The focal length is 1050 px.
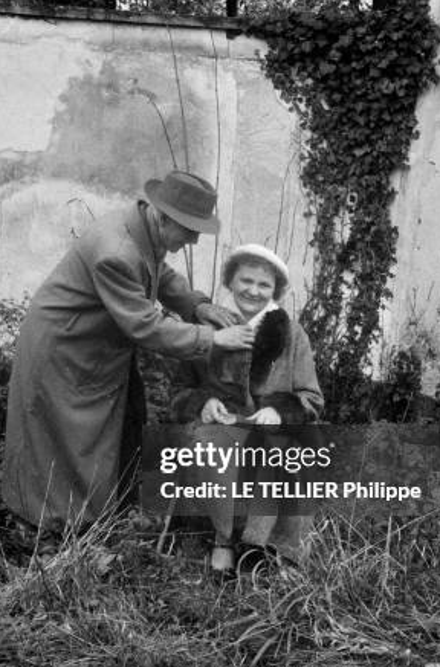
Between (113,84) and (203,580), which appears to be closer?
(203,580)

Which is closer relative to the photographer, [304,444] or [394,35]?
[304,444]

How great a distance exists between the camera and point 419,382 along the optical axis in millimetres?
6498

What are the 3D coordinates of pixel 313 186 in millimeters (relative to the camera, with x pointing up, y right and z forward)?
(939, 601, 6700)

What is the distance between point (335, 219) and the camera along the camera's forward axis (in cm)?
669

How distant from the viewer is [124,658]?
383 centimetres

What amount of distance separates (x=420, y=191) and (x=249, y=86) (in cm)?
128

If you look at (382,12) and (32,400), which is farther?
(382,12)

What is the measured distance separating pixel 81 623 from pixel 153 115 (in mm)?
3569

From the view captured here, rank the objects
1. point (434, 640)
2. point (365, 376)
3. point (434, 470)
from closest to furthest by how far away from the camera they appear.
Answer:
1. point (434, 640)
2. point (434, 470)
3. point (365, 376)

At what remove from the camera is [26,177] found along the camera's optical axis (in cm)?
651

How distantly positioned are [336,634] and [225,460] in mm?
822

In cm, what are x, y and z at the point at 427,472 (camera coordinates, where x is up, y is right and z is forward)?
(-62, 93, 472)

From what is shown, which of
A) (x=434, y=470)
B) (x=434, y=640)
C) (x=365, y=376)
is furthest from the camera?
(x=365, y=376)

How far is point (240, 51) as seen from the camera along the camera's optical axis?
6.69 metres

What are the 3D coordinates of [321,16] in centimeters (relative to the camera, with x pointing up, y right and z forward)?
(203, 65, 668)

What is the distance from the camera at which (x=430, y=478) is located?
15.4 feet

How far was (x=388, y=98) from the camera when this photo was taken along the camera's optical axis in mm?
6691

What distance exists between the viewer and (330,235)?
6.63m

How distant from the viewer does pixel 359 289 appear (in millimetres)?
6642

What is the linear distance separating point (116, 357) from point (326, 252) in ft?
7.86

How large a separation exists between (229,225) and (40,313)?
2377 millimetres

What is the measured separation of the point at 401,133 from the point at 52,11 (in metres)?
2.31
